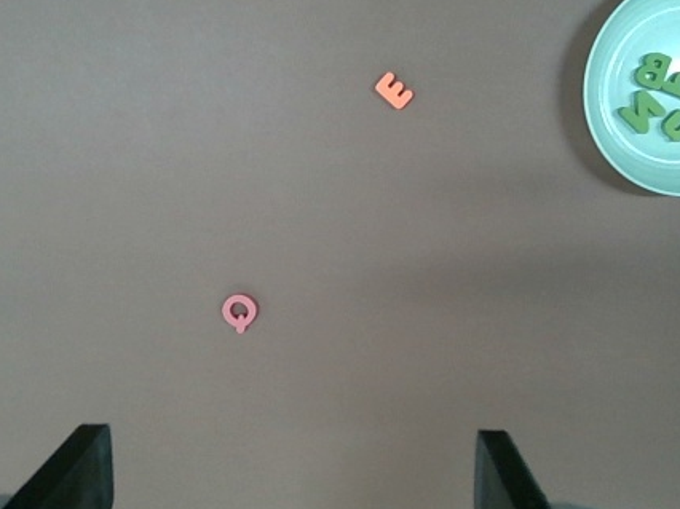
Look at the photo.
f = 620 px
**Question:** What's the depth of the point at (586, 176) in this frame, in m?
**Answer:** That's 0.582 meters.

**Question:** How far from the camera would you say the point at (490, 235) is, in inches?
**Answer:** 23.5 inches.

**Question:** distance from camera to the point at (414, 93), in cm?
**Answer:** Roughly 56.7 centimeters from the viewpoint.

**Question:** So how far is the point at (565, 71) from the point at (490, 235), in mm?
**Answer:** Best guess: 166 millimeters.

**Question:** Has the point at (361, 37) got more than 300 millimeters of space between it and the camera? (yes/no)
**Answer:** yes

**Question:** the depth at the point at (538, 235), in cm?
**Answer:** 59.5 centimeters from the camera.

